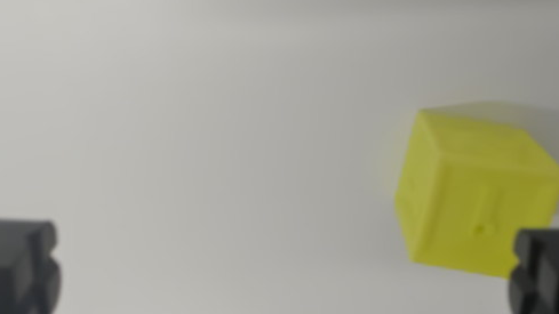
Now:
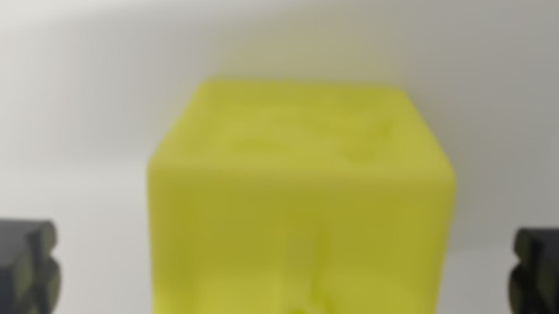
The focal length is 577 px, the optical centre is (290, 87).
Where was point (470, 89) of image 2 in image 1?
[554, 131]
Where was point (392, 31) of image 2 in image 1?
[521, 98]
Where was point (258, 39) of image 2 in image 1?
[453, 93]
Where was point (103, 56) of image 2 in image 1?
[373, 92]
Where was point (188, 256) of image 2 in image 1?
[448, 191]
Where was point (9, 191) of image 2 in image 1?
[306, 153]
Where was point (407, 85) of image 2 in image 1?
[523, 125]
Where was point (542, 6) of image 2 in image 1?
out of view
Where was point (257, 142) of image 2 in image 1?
[473, 147]
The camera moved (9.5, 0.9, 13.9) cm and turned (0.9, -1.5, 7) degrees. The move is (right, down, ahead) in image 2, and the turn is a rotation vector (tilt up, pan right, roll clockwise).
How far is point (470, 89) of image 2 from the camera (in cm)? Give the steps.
In image 1: (554, 131)
Lens distortion: small
Without the rotation = (554, 131) rotated by (-0.9, 1.5, -7) degrees = (577, 107)
Shift in x = 577 - 470 = 107 px
Pixels from centre = 577 - 290 = 287 px
Depth = (focal length × move right - pixels from centre × move ahead) / shift = (577 × 9.5 - 287 × 13.9) / 107 = (5481.5 - 3989.3) / 107 = 1492.2 / 107 = 13.9 cm
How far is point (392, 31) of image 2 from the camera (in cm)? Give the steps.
In image 1: (521, 98)
Lens distortion: small
Without the rotation = (521, 98) rotated by (-0.9, 1.5, -7) degrees = (539, 78)
Shift in x = 539 - 392 = 147 px
Pixels from centre = 539 - 290 = 249 px
Depth = (focal length × move right - pixels from centre × move ahead) / shift = (577 × 9.5 - 249 × 13.9) / 147 = (5481.5 - 3461.1) / 147 = 2020.4 / 147 = 13.7 cm
